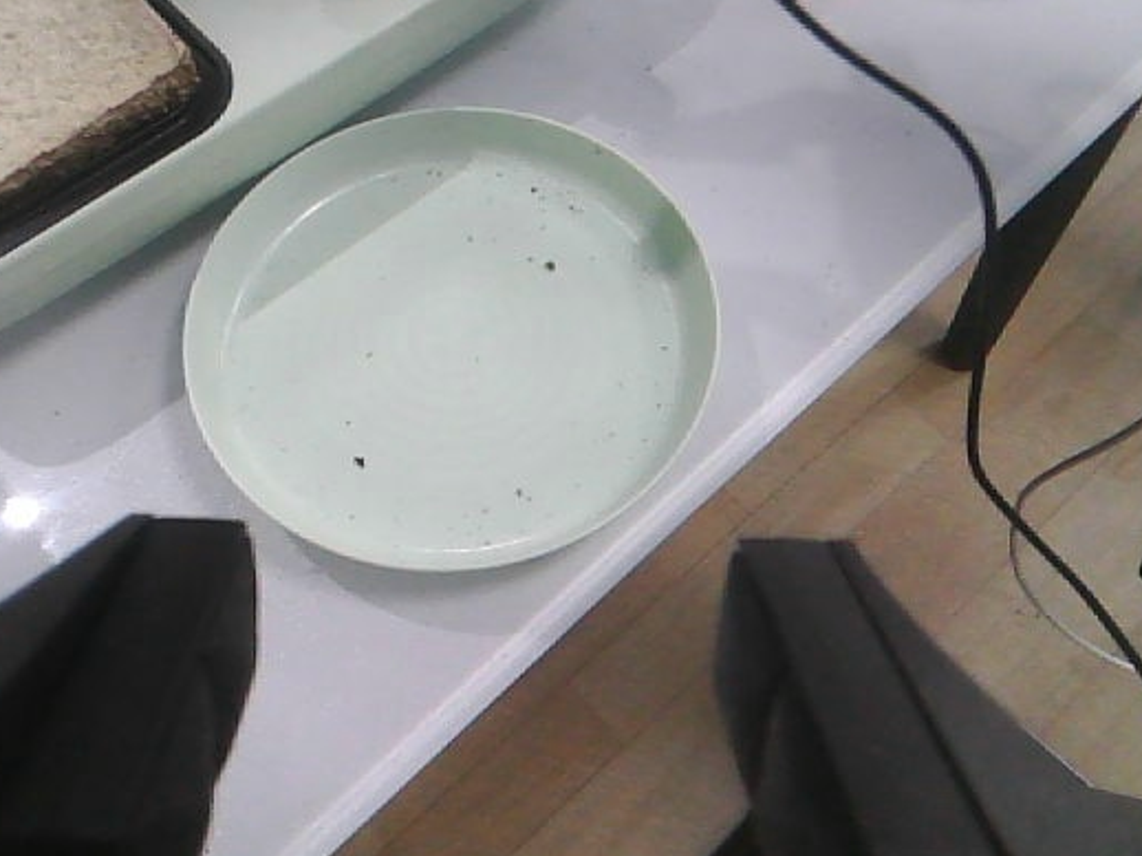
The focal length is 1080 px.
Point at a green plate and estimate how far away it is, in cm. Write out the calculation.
Location: (448, 338)
Edge pixels: (186, 340), (717, 340)
Apparent size = 717 - 186 = 531 px
Physical size: about 18.3 cm
Distance = focal length * physical size / apparent size = 1080 * 18.3 / 531 = 37.2 cm
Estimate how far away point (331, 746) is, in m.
0.331
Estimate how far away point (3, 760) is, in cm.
7.7
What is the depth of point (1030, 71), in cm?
44.7
